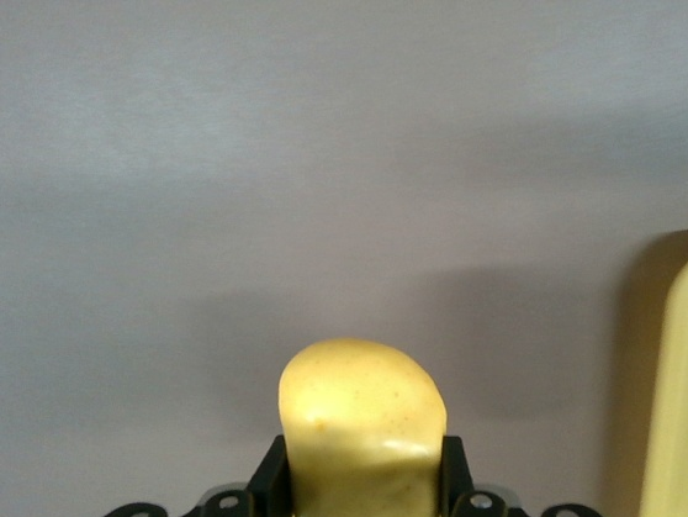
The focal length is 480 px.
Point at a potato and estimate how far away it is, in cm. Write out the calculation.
Location: (363, 444)
Endpoints: (289, 465), (440, 465)
Span in pixels = 440 - 289 = 151 px
Physical span ≈ 4.4 cm
Depth = focal length · physical span / span in pixels = 480 · 4.4 / 151 = 14.0 cm
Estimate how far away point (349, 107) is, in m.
0.223
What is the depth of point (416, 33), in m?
0.212
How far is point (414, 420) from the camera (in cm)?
13.7
